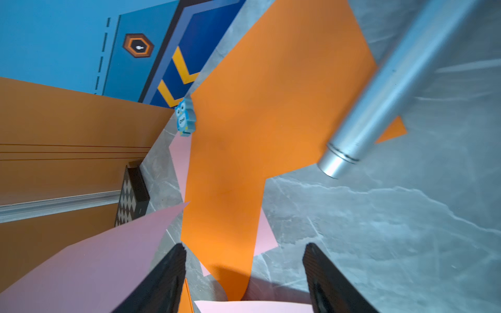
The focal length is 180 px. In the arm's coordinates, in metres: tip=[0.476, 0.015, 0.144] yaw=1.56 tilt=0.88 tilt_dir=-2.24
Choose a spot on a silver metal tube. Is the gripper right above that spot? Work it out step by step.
Silver metal tube: pixel (379, 94)
Where the gripper would land: (330, 206)
Offset right in the image ≈ 0.047 m
Offset up in the image ≈ 0.096 m
Image right, in the arm's axes = (cos(yaw), sin(yaw)) = (cos(1.56), sin(1.56)) = (0.011, 1.000)
Image up, in the arm's axes = (-sin(yaw), cos(yaw)) = (-1.000, 0.011)
Move = offset right × image right + offset up × image up = 0.047 × (0.011, 1.000) + 0.096 × (-1.000, 0.011) = (-0.095, 0.048) m
Target = tip + move = (0.476, 0.015) + (-0.095, 0.048) = (0.381, 0.063) m
Distance to move = √((-0.095)² + 0.048²) = 0.106 m
Lined up (within 0.02 m)? 0.106 ≥ 0.02, so no
